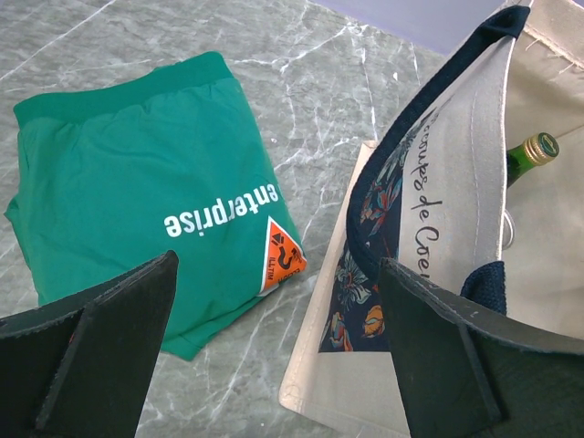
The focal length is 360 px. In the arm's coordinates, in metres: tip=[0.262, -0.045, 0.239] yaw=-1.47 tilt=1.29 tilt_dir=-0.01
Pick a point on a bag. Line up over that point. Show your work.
Bag: at (147, 166)
Going straight down, the gripper lands at: (209, 318)
Gap right in the picture ≈ -0.072 m
Gap up in the picture ≈ 0.130 m
Picture right, in the arm's axes = (cos(yaw), sin(yaw)) = (cos(-1.47), sin(-1.47)) = (0.101, -0.995)
Picture up, in the arm's axes = (-sin(yaw), cos(yaw)) = (0.995, 0.101)
Move = gap right * picture right + gap up * picture up = -0.072 * (0.101, -0.995) + 0.130 * (0.995, 0.101) = (0.122, 0.085) m
Goal = tip + move = (0.262, -0.045) + (0.122, 0.085) = (0.384, 0.040) m
Length of the move = sqrt(0.122^2 + 0.085^2) = 0.149 m
Lined up before moving (within 0.02 m)? 0.149 >= 0.02, so no
